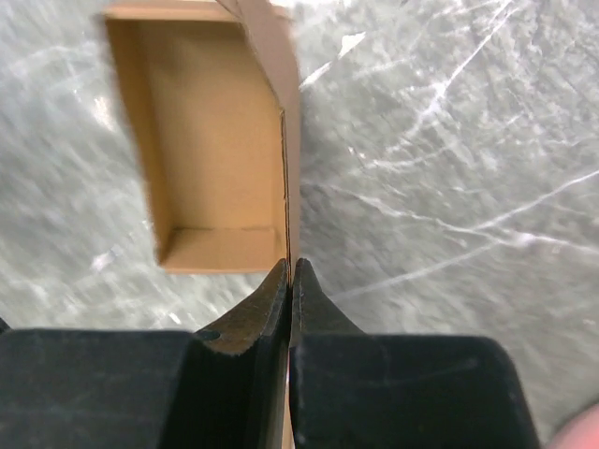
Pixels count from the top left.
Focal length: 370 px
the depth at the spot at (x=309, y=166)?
About 32.7 cm
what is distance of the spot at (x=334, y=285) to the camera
About 34.1 cm
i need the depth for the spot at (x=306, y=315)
About 8.7 cm
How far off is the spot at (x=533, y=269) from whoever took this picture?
About 33.4 cm
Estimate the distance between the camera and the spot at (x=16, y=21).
About 31.8 cm
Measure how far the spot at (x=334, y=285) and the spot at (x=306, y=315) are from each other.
About 25.8 cm
